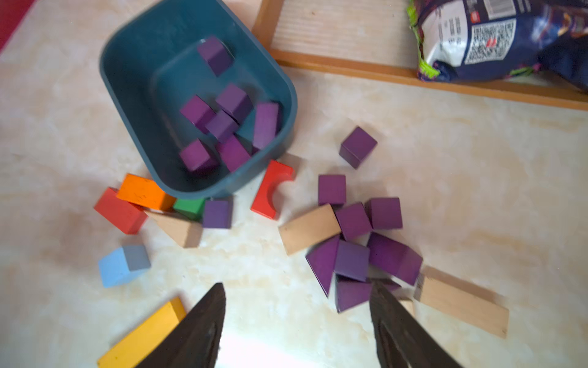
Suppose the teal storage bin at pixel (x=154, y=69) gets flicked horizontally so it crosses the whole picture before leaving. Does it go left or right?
right
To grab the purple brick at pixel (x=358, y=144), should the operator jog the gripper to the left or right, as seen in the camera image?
right
